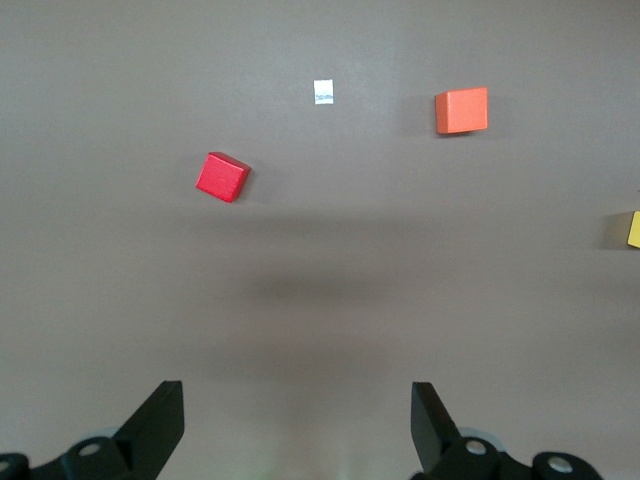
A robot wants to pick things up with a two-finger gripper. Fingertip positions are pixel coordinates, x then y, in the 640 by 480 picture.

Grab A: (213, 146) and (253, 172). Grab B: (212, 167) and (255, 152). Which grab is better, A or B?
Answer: A

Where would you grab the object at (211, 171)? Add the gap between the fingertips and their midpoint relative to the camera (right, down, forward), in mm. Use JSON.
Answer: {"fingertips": [[201, 164], [250, 188]], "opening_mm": 71, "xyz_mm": [-128, -90, 512]}

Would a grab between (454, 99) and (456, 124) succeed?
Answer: No

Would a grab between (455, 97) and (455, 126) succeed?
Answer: No

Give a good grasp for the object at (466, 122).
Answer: [[455, 84], [462, 138]]

